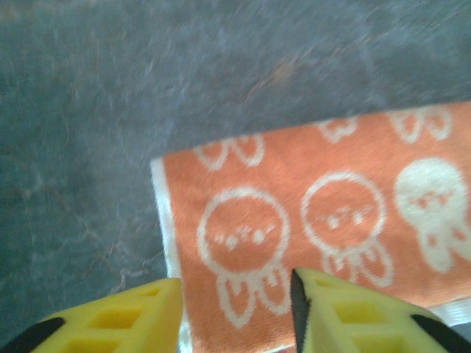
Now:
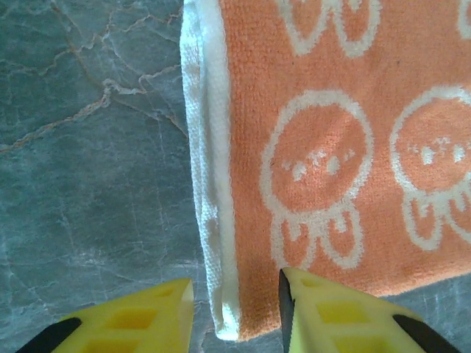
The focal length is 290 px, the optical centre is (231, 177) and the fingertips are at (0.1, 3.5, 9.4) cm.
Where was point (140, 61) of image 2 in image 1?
[141, 252]
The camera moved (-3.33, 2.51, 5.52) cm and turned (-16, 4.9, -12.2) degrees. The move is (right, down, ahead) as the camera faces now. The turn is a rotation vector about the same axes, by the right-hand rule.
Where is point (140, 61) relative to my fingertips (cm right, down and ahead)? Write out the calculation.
In image 1: (141, 252)
Lens distortion: small
Without the rotation = (141, 252) rotated by (16, -4.9, 12.2) degrees = (110, 148)
Shift in y = 148 - 61 = 87 px
Pixels from centre = 148 - 177 = -29 px
Depth = (focal length * move down - pixels from centre * move ahead) / shift = (290 * 2.51 - (-29) * 5.52) / 87 = (727.9 - (-160.08)) / 87 = 887.98 / 87 = 10.2 cm
Right of the camera = (x - centre x) * depth / focal length = (140 - 231) * 10.2 / 290 = -3.2 cm
Down from the camera = (y - centre y) * depth / focal length = (61 - 177) * 10.2 / 290 = -4.1 cm
From the fingertips = (right, down, depth) - fingertips = (-3.2, -4.1, 10.2) - (0.1, 3.5, 9.4) = (-3.3, -7.6, 0.8) cm
Would closing now pinch that exact spot? no
